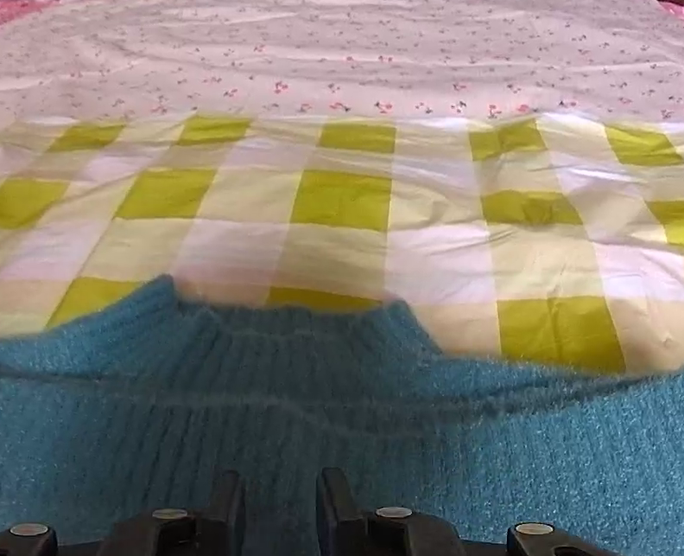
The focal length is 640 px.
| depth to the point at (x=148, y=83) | 61 centimeters |
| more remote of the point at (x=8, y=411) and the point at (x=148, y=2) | the point at (x=148, y=2) |
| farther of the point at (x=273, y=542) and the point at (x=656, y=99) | the point at (x=656, y=99) |
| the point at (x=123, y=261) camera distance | 34 centimeters |
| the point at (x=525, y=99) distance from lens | 53 centimeters |
